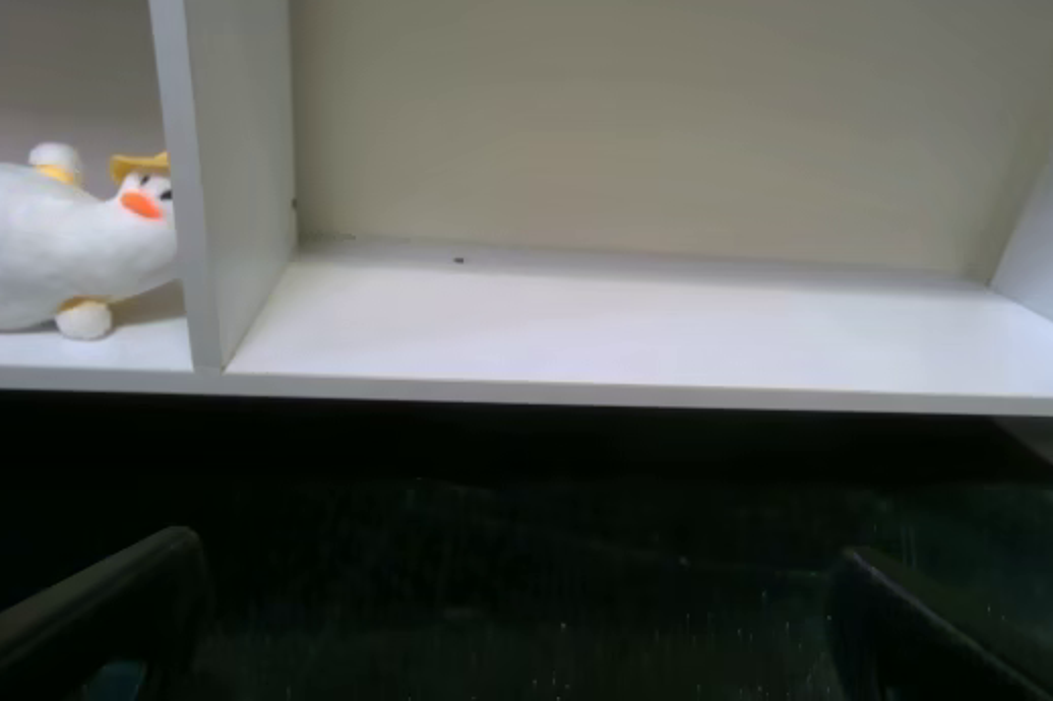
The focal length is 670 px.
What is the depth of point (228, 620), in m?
0.294
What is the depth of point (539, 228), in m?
0.494
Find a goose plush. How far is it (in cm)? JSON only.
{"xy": [33, 252], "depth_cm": 28.7}
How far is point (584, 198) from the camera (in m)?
0.486
